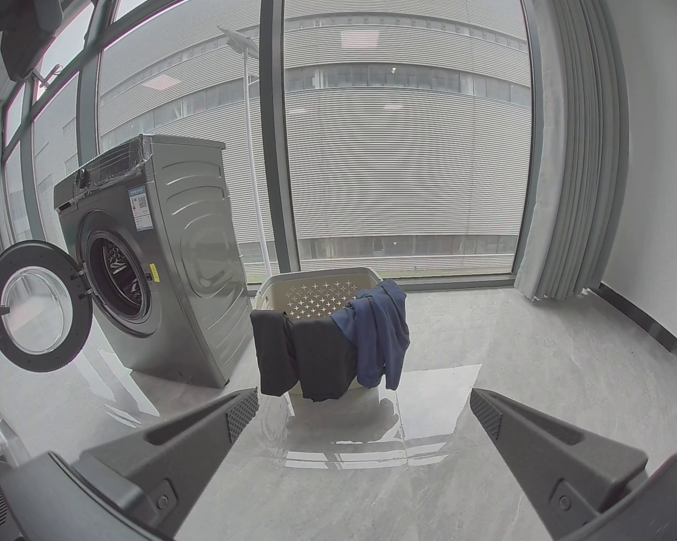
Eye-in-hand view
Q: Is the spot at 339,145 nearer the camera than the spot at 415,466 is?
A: No
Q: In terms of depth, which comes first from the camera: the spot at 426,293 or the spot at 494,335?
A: The spot at 494,335
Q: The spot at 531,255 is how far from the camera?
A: 1.023 m
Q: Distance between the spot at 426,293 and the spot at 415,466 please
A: 0.962 m
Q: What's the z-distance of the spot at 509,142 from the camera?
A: 0.999 m
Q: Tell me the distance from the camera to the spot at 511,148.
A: 1.011 m
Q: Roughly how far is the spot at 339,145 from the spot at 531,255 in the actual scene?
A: 1.217 m
